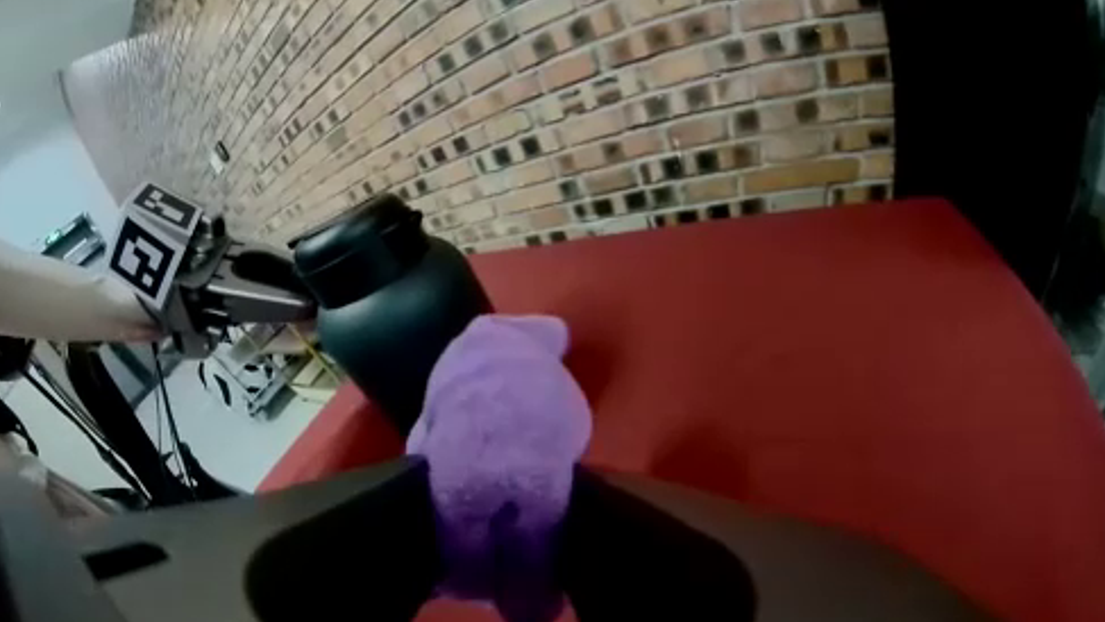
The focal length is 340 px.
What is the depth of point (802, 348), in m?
0.228
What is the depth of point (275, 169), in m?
1.197
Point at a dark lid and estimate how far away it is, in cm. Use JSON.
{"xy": [368, 244], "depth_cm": 21.1}
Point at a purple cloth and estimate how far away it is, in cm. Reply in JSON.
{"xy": [500, 434], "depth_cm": 8.5}
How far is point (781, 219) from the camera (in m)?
0.364
